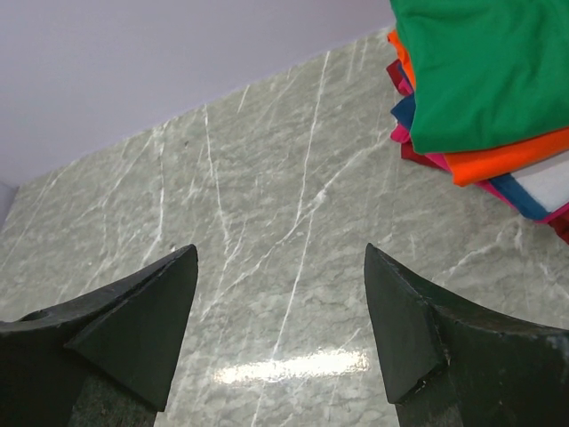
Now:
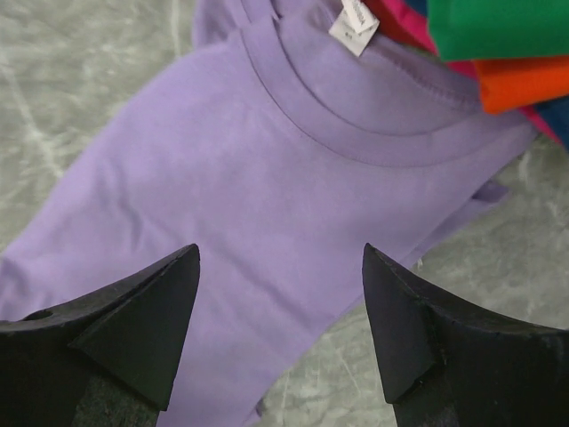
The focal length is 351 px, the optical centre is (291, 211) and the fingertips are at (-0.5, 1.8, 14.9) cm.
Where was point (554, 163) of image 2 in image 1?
[541, 237]
